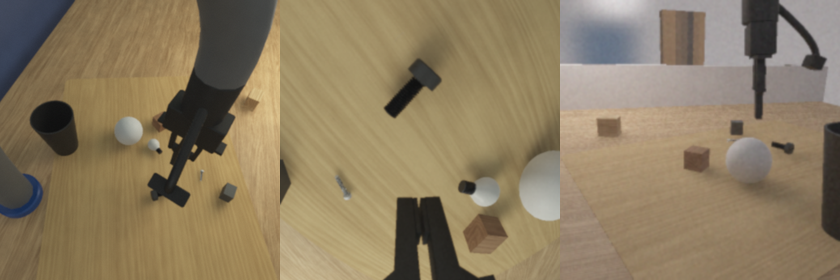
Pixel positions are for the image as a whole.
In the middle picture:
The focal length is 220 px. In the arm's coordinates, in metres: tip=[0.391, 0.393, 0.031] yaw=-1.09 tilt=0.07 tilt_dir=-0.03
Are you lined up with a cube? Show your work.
Cube: pixel (484, 234)
Going straight down, the gripper lands at: (406, 147)
Offset right in the image ≈ 0.082 m
Offset up in the image ≈ -0.092 m
Image right, in the arm's axes = (cos(yaw), sin(yaw)) = (cos(-1.09), sin(-1.09)) = (0.462, -0.887)
Image up, in the arm's axes = (-sin(yaw), cos(yaw)) = (0.887, 0.462)
Move = offset right · image right + offset up · image up = 0.082 · (0.462, -0.887) + (-0.092) · (0.887, 0.462) = (-0.044, -0.115) m
New position = tip + move = (0.391, 0.393) + (-0.044, -0.115) = (0.347, 0.278) m
Length of the move = √((-0.044)² + (-0.115)²) = 0.123 m
Lined up (within 0.02 m)? 0.123 ≥ 0.02, so no
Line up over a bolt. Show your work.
Bolt: pixel (413, 87)
Going straight down, the gripper lands at: (406, 147)
Offset right in the image ≈ 0.001 m
Offset up in the image ≈ 0.054 m
Image right, in the arm's axes = (cos(yaw), sin(yaw)) = (cos(-1.09), sin(-1.09)) = (0.462, -0.887)
Image up, in the arm's axes = (-sin(yaw), cos(yaw)) = (0.887, 0.462)
Move = offset right · image right + offset up · image up = 0.001 · (0.462, -0.887) + 0.054 · (0.887, 0.462) = (0.048, 0.024) m
New position = tip + move = (0.391, 0.393) + (0.048, 0.024) = (0.439, 0.417) m
Length of the move = √(0.048² + 0.024²) = 0.054 m
Lined up already (within 0.02 m)? 0.054 ≥ 0.02, so no
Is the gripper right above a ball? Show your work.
Ball: pixel (551, 185)
Going straight down, the gripper lands at: (406, 147)
Offset right in the image ≈ 0.115 m
Offset up in the image ≈ -0.015 m
Image right, in the arm's axes = (cos(yaw), sin(yaw)) = (cos(-1.09), sin(-1.09)) = (0.462, -0.887)
Image up, in the arm's axes = (-sin(yaw), cos(yaw)) = (0.887, 0.462)
Move = offset right · image right + offset up · image up = 0.115 · (0.462, -0.887) + (-0.015) · (0.887, 0.462) = (0.040, -0.109) m
New position = tip + move = (0.391, 0.393) + (0.040, -0.109) = (0.431, 0.284) m
Length of the move = √(0.040² + (-0.109)²) = 0.116 m
Lined up (within 0.02 m)? 0.116 ≥ 0.02, so no
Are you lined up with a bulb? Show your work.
Bulb: pixel (480, 190)
Going straight down, the gripper lands at: (406, 147)
Offset right in the image ≈ 0.064 m
Offset up in the image ≈ -0.035 m
Image right, in the arm's axes = (cos(yaw), sin(yaw)) = (cos(-1.09), sin(-1.09)) = (0.462, -0.887)
Image up, in the arm's axes = (-sin(yaw), cos(yaw)) = (0.887, 0.462)
Move = offset right · image right + offset up · image up = 0.064 · (0.462, -0.887) + (-0.035) · (0.887, 0.462) = (-0.001, -0.073) m
New position = tip + move = (0.391, 0.393) + (-0.001, -0.073) = (0.390, 0.320) m
Length of the move = √((-0.001)² + (-0.073)²) = 0.073 m
Lined up (within 0.02 m)? 0.073 ≥ 0.02, so no
